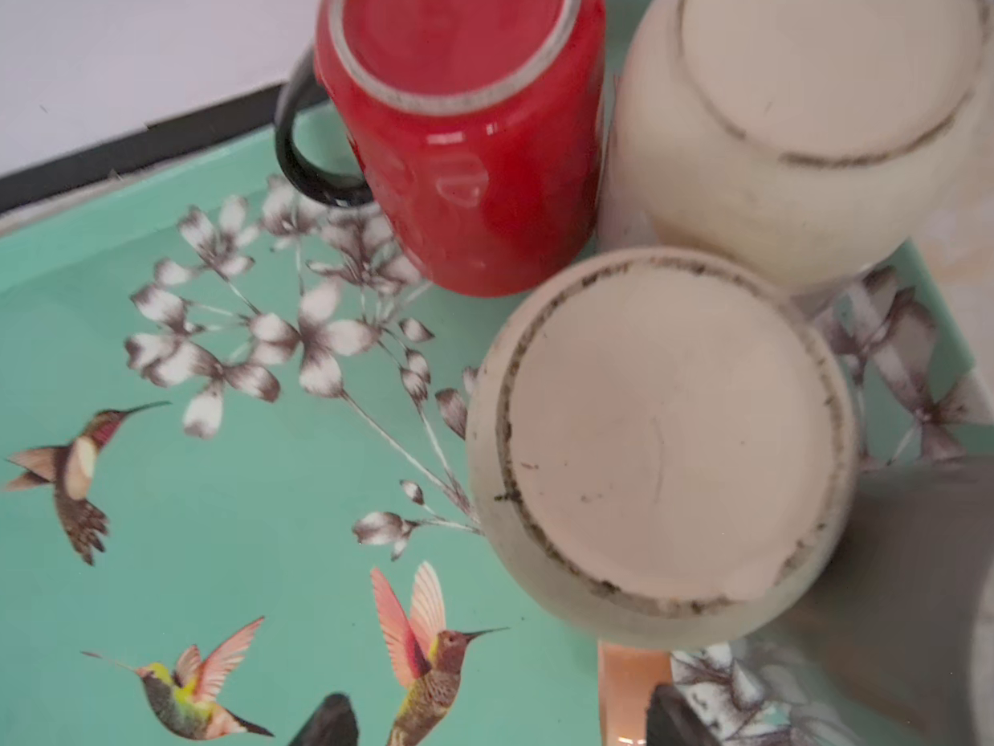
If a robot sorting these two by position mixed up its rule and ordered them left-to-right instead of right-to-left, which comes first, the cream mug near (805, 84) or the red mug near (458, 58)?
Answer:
the red mug
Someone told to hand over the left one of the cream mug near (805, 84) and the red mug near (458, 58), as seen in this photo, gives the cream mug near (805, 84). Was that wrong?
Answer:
yes
